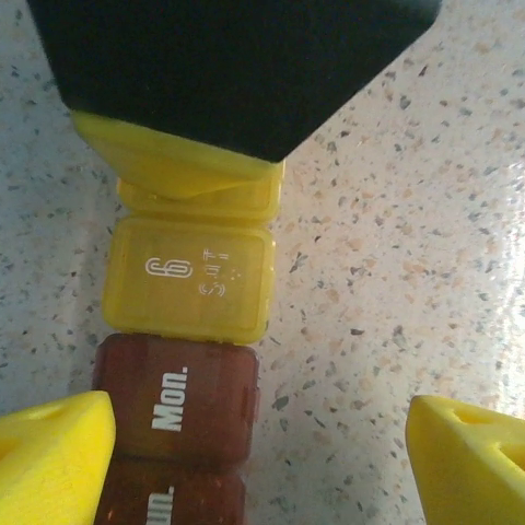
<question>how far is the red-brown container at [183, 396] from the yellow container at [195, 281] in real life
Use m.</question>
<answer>0.03 m</answer>
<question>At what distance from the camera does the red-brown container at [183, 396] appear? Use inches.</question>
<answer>4 in</answer>
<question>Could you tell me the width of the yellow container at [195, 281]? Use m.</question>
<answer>0.03 m</answer>
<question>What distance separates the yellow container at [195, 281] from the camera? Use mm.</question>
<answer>102 mm</answer>
